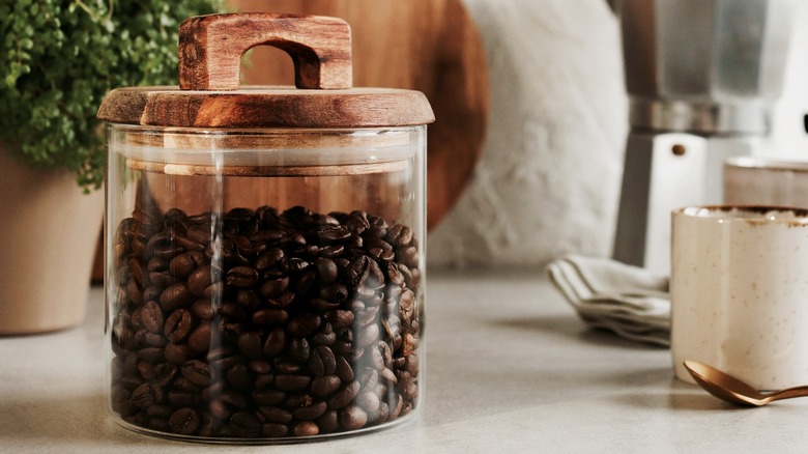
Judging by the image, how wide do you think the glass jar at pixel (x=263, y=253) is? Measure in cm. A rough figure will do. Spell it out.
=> eleven centimetres
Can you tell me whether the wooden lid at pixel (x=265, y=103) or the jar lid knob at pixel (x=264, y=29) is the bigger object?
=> the wooden lid
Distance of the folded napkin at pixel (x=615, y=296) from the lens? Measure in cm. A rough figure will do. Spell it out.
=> seventy-three centimetres
